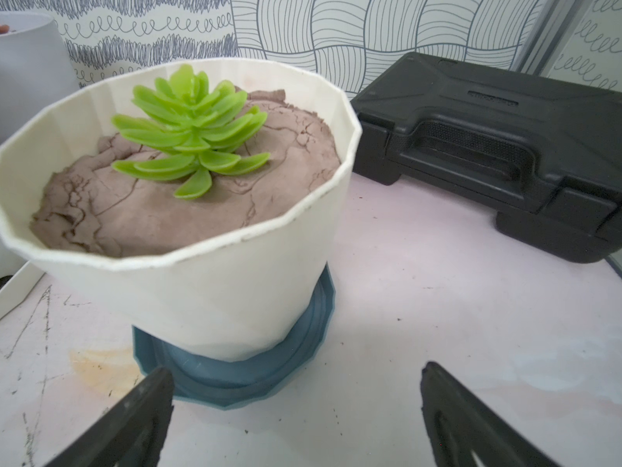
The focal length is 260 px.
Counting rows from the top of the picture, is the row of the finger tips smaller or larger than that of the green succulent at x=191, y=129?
larger
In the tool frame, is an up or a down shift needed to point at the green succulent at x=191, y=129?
up
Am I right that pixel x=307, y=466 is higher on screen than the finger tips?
nope
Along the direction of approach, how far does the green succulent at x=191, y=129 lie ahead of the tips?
about 0.050 m
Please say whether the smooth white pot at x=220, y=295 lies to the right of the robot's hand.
nope
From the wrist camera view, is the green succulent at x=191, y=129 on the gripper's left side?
yep
